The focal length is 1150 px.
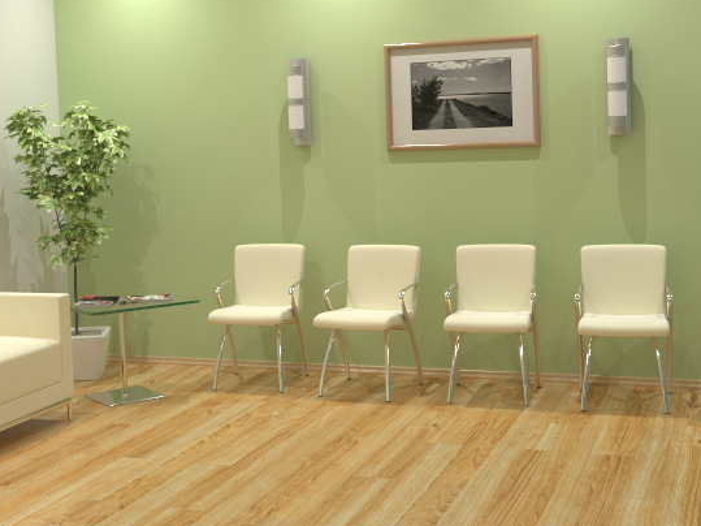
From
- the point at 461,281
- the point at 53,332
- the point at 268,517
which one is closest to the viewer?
the point at 268,517

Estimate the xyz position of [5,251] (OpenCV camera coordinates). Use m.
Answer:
(-2.36, -0.07, 7.77)

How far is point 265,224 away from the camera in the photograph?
7.93m

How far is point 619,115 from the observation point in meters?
6.96

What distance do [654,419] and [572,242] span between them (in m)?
1.32

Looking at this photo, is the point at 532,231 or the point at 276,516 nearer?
the point at 276,516

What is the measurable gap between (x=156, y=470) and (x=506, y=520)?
1.78 metres

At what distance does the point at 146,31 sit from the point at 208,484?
3.84 metres

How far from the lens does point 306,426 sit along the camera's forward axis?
644 centimetres

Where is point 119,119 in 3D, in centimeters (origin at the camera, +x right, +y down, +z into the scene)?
(-167, -104, 821)

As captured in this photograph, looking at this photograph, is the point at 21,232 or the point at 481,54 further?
the point at 21,232

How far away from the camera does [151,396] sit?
722 cm

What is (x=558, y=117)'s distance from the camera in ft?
23.7

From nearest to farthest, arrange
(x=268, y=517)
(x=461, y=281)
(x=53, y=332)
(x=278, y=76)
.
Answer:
(x=268, y=517)
(x=53, y=332)
(x=461, y=281)
(x=278, y=76)

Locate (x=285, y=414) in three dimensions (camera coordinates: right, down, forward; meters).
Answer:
(-0.38, 0.87, 6.72)

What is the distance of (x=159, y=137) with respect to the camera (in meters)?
8.11

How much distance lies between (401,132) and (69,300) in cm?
241

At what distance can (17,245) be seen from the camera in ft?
25.9

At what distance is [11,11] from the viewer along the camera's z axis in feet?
25.5

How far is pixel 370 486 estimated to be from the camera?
5.35 m

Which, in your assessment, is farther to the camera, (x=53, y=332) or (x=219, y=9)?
(x=219, y=9)

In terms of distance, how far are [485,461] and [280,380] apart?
1.94 meters

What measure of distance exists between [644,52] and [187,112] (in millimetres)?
3090
